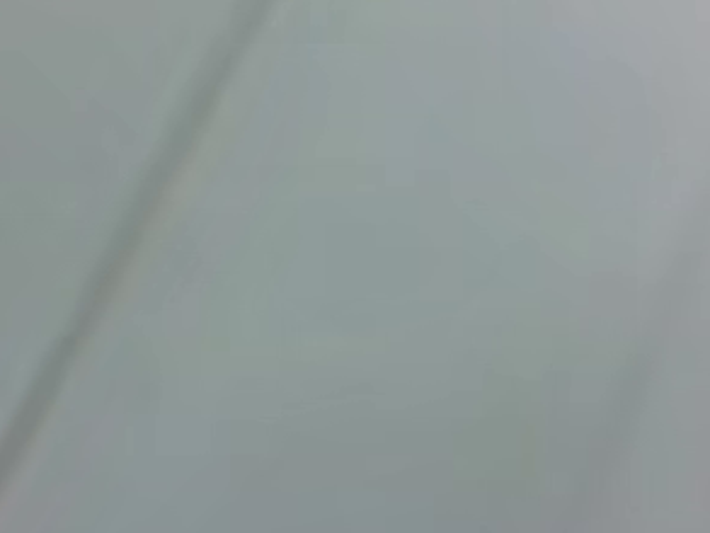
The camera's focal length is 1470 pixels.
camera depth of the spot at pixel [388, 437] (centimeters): 70.7
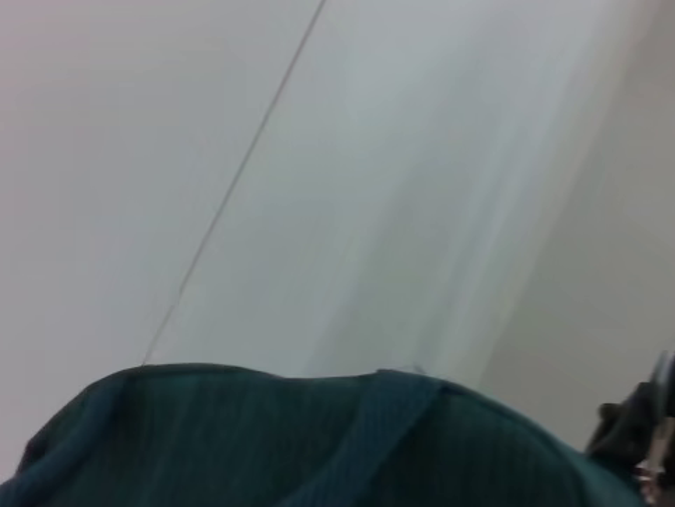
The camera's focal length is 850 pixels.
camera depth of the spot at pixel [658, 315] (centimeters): 151.1
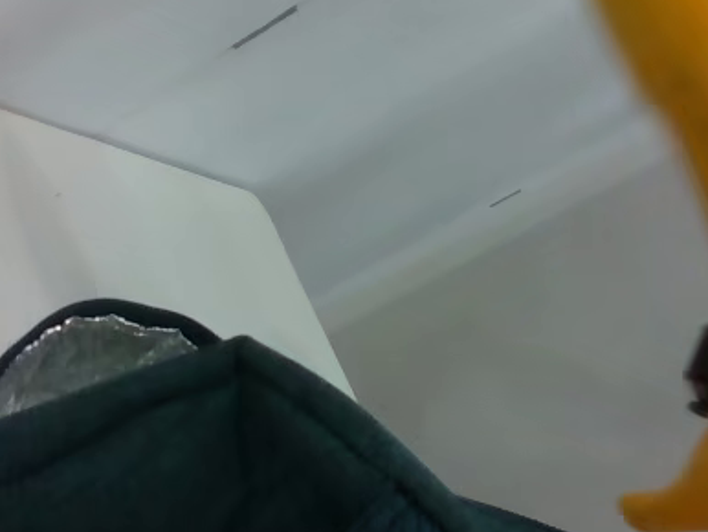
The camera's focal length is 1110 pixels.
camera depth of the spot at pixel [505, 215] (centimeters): 139.7
